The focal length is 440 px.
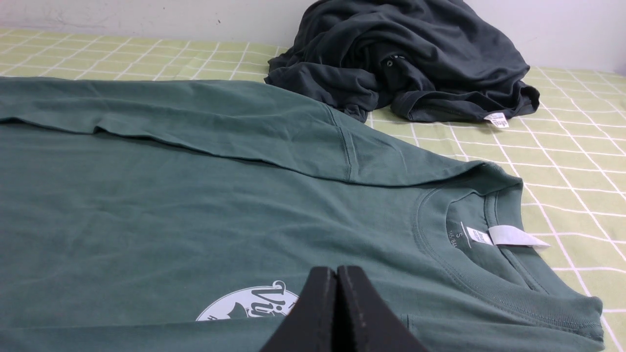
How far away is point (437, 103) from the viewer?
0.554m

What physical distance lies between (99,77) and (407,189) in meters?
0.445

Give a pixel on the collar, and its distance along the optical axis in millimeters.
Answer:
(489, 234), 392 millimeters

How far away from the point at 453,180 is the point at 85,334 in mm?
347

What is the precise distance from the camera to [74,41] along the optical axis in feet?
2.341

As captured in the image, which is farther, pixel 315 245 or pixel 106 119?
pixel 106 119

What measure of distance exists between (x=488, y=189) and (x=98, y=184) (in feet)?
1.224

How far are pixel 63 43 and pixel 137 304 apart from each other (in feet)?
1.889

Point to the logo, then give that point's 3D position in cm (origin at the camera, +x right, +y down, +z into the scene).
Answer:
(255,303), at (-4.7, 8.3, 30.9)

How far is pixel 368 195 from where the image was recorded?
1.399 feet

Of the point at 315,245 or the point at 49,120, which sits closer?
the point at 315,245

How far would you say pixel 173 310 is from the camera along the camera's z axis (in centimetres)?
30.0

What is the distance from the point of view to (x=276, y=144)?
1.611ft

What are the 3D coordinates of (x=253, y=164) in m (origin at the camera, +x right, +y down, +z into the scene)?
(-0.071, -0.021, 0.455)

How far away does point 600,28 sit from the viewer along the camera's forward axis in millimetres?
741

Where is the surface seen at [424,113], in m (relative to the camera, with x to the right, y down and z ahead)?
(0.130, -0.090, 0.563)

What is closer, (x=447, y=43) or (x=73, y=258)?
(x=73, y=258)

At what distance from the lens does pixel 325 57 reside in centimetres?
55.1

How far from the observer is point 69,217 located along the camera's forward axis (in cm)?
36.7
